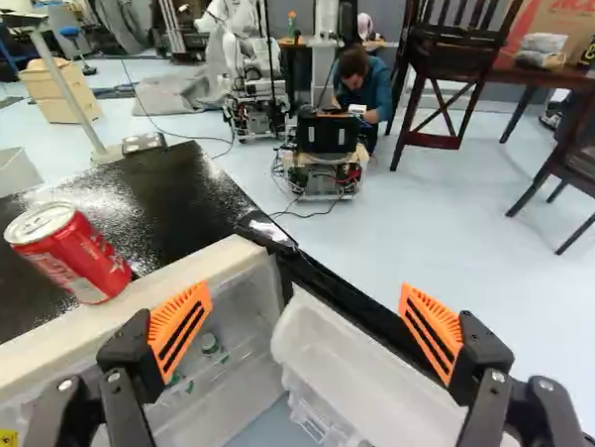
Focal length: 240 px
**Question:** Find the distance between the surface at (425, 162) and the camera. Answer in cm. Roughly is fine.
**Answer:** 205

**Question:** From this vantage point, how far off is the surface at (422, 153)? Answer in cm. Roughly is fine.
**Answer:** 217

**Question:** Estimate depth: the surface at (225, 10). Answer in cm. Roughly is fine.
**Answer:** 177

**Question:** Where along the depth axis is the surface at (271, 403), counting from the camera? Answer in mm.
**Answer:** 799

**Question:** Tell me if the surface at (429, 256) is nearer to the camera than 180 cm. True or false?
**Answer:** True

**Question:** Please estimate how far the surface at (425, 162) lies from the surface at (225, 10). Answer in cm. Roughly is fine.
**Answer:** 193

